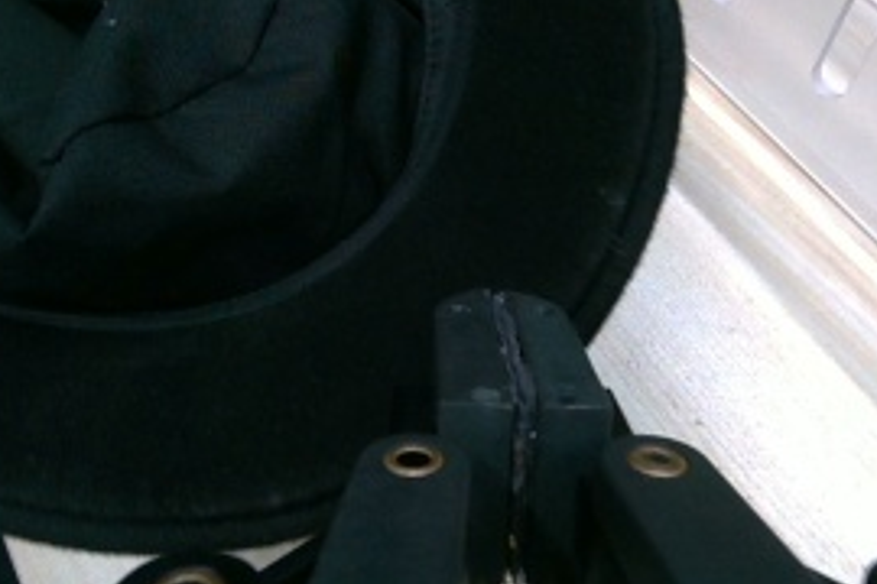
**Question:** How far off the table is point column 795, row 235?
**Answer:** 0 millimeters

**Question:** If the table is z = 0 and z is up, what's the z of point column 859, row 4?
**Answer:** 26 millimeters

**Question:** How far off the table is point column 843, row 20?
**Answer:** 20 millimeters

